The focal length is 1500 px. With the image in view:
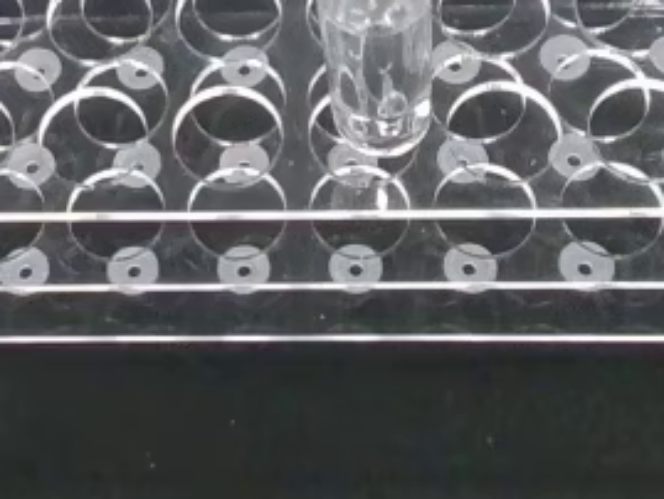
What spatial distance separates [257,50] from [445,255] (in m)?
0.064

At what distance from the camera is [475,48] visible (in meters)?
0.344

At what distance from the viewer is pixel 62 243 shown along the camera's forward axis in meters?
0.325

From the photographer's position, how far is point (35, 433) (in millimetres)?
318

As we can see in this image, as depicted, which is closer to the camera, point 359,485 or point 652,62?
point 359,485

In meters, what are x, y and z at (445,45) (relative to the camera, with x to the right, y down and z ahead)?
(0.026, -0.046, 0.342)

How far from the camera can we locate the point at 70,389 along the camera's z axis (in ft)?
1.054

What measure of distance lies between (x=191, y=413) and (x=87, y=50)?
88 millimetres

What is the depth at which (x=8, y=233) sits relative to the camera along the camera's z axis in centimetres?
32.5

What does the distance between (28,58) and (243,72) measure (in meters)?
0.050

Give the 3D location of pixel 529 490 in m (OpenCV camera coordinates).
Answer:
(0.039, 0.048, 0.317)

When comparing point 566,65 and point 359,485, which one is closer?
point 359,485

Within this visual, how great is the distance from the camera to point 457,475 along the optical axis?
0.317 m

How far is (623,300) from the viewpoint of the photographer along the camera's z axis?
33.0 centimetres

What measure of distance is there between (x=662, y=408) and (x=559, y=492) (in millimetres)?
28

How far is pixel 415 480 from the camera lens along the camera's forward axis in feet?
1.039

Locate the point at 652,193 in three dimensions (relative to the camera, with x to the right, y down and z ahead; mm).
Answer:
(68, -12, 332)

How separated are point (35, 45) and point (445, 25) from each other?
95 mm

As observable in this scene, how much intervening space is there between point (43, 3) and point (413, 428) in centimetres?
12.9

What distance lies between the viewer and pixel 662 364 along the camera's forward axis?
1.075 feet
